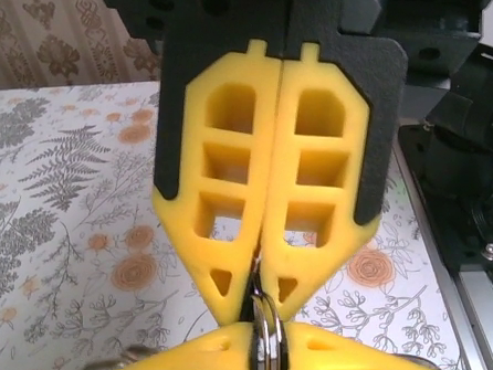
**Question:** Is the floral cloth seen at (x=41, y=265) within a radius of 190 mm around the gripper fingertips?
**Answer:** nope

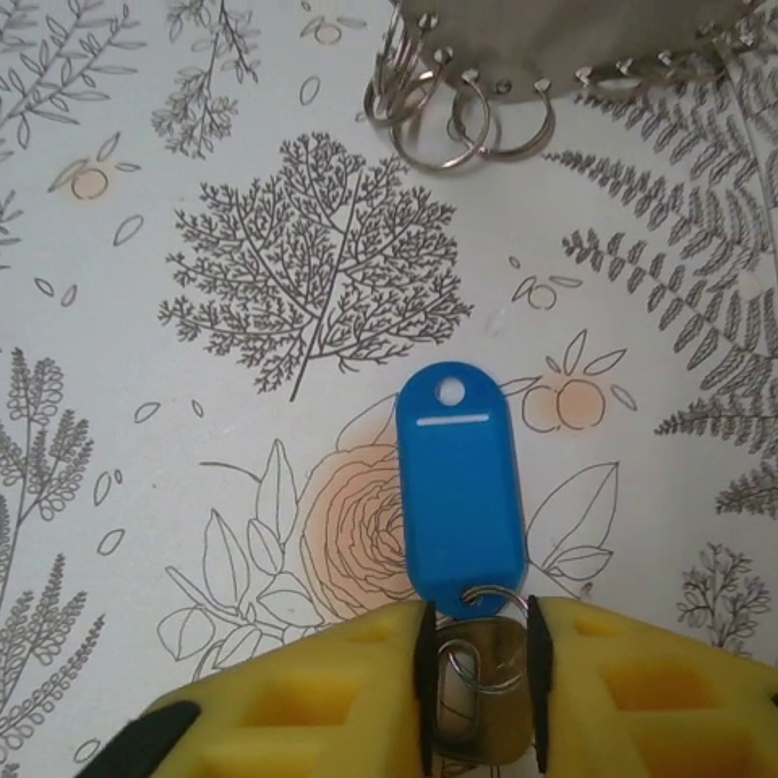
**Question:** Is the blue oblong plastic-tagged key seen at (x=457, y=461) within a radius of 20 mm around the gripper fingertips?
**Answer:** nope

